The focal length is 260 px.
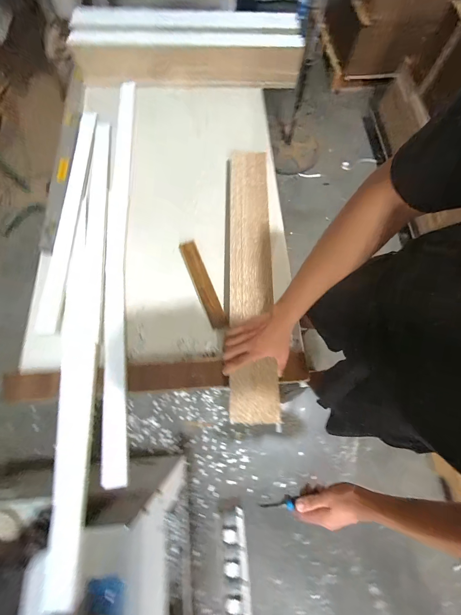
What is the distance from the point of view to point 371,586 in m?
1.139

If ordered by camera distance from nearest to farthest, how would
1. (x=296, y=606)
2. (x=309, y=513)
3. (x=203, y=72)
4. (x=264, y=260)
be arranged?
(x=309, y=513) → (x=264, y=260) → (x=203, y=72) → (x=296, y=606)

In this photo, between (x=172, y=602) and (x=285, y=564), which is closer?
(x=172, y=602)

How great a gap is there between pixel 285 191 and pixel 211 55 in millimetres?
1014

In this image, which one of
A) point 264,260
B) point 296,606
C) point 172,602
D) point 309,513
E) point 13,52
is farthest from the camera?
point 13,52

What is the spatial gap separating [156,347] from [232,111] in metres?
0.966

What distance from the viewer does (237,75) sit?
3.012 feet

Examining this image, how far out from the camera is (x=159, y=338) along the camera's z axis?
2.147ft

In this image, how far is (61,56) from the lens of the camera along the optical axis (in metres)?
1.660

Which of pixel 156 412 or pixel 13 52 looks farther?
pixel 13 52

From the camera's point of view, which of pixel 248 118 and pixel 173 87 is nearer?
pixel 173 87

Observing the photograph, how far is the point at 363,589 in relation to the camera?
1149 mm

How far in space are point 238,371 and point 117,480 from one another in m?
0.331

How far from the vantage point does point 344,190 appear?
1.822 metres

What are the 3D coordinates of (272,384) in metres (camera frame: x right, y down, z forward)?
(0.092, 0.169, 0.574)

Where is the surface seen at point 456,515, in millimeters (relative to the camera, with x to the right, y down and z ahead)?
(363, 334, 417)

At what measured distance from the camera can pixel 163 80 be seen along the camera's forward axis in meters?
0.922

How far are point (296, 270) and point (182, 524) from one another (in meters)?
1.367

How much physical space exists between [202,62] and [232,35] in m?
0.122

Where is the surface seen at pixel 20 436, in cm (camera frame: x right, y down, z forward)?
(-108.0, 66.2, 133.8)

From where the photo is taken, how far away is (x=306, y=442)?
1.320 meters

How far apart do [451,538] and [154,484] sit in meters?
0.952

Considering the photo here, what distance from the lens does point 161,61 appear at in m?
0.883
